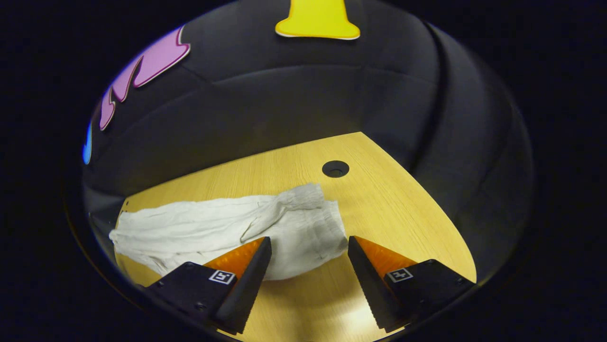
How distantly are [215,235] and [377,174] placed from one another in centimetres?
30.2

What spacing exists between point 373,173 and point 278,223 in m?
0.199

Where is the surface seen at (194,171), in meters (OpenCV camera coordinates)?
(-0.307, -0.010, 0.343)

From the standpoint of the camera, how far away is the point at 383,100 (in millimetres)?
324

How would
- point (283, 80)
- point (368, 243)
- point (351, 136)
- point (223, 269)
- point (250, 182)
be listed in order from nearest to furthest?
point (223, 269) < point (368, 243) < point (283, 80) < point (250, 182) < point (351, 136)

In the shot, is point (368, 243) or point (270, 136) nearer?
point (368, 243)

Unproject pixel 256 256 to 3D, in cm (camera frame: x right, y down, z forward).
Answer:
(-4.0, 7.6, 10.4)

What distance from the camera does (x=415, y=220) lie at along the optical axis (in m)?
0.180

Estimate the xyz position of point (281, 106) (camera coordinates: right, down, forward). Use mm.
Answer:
(-48, -159, 281)

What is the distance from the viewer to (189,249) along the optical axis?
156 mm

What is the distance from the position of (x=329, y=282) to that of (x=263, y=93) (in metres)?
0.349

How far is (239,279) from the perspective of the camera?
0.220ft

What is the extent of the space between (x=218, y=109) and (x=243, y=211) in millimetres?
222

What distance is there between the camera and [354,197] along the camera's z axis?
9.14 inches

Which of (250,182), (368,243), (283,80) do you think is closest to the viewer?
(368,243)

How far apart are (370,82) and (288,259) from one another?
412mm

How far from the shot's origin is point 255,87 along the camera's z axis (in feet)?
0.739

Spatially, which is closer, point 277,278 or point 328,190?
point 277,278

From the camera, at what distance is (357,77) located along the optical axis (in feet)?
0.825

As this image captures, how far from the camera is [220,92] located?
0.207 meters

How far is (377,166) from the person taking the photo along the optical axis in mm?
284

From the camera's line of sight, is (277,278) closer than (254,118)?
Yes

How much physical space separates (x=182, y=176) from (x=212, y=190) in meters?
0.170
